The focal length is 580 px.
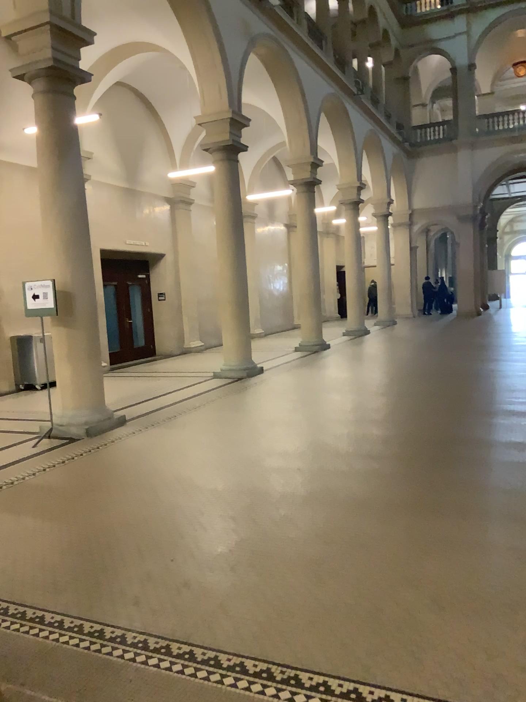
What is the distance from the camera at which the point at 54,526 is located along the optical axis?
3992 mm

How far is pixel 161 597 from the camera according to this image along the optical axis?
298cm

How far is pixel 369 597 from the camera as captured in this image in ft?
9.40

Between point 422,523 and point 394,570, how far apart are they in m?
0.65

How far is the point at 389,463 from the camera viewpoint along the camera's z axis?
487 cm

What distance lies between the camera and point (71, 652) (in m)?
2.57

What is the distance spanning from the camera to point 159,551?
352 cm

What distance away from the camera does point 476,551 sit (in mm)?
3281

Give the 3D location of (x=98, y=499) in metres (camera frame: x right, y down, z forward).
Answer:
(-1.25, 1.20, 4.47)

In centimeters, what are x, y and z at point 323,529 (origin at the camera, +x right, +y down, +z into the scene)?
(39, 118, 369)

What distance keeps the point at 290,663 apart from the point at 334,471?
7.99ft

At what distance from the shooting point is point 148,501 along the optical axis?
4.35 meters

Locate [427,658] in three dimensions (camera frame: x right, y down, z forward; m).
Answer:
(0.68, 1.29, 2.39)

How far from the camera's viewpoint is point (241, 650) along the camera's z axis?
8.23ft
